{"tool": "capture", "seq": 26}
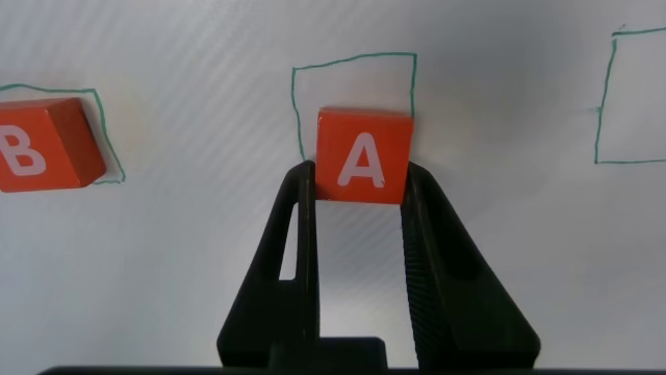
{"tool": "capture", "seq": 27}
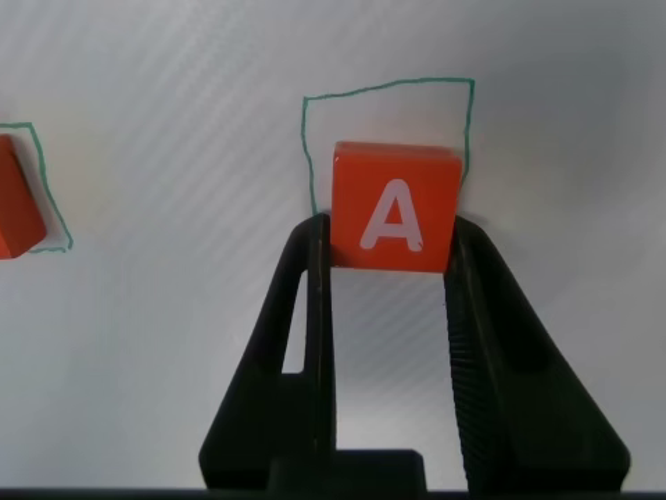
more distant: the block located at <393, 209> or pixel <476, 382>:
The block located at <393, 209>
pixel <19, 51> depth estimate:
0.108 m
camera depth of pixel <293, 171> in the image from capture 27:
0.119 m
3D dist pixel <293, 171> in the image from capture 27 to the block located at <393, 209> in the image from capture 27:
0.029 m
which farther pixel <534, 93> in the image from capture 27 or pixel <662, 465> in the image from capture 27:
Pixel <662, 465> in the image from capture 27
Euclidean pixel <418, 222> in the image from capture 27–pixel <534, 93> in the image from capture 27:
0.043 m
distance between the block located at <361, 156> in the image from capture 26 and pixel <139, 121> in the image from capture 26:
0.082 m
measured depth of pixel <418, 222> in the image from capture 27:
0.109 m
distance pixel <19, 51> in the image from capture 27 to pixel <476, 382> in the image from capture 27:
0.128 m
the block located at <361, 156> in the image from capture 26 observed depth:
0.110 m
